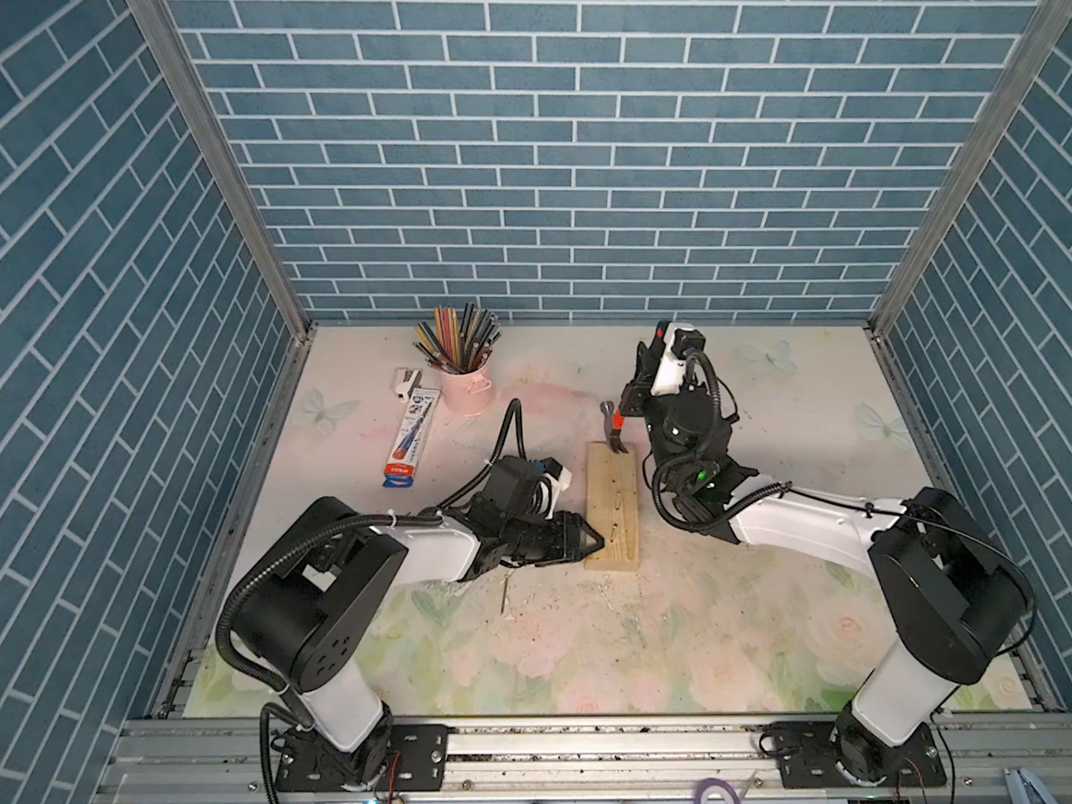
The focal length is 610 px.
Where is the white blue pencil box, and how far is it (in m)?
(402, 462), 1.009 m
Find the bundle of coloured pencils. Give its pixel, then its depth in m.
(452, 341), 1.044 m
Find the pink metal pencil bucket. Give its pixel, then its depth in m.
(466, 394), 1.032 m
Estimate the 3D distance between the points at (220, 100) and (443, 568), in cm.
78.4
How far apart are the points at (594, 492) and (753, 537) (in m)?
0.36
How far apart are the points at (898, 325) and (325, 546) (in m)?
1.16
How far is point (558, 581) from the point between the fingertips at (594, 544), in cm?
7.5
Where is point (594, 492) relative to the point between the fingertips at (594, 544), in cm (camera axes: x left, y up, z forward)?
-0.2, 6.8, 5.1
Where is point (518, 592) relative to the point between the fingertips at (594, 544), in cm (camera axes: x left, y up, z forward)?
11.1, -6.6, -1.2
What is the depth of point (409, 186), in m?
1.03
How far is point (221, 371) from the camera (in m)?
0.99
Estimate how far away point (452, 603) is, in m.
0.88
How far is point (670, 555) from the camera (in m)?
0.93
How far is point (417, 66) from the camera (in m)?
0.88
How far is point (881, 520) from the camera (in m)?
0.52
